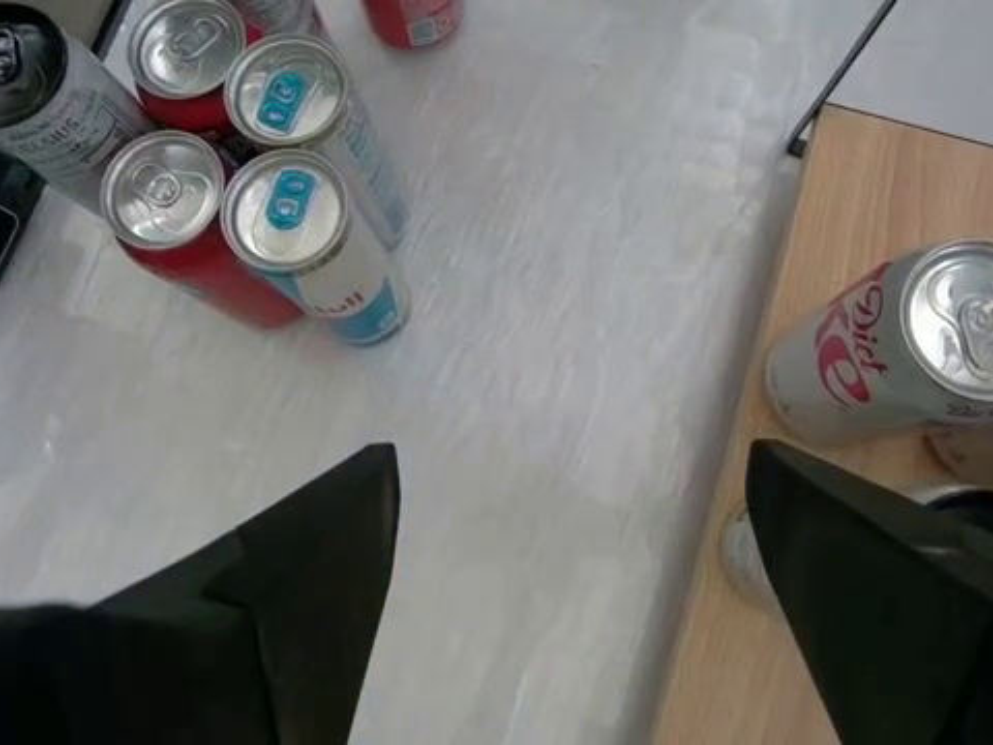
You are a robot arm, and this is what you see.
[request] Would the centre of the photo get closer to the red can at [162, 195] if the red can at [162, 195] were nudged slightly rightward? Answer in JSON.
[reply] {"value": "yes"}
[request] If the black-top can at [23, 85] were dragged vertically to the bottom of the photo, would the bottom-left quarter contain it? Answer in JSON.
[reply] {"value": "yes"}
